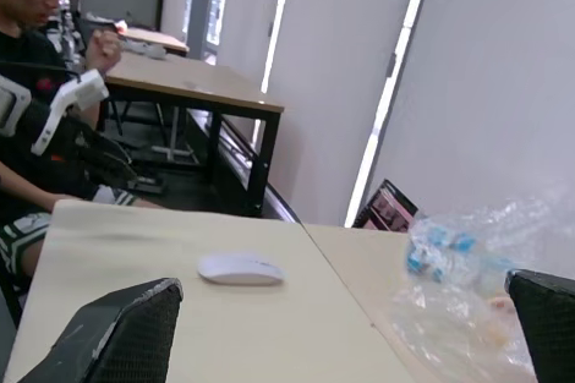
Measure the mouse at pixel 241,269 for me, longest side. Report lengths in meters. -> 0.111
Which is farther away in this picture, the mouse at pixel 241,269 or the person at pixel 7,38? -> person
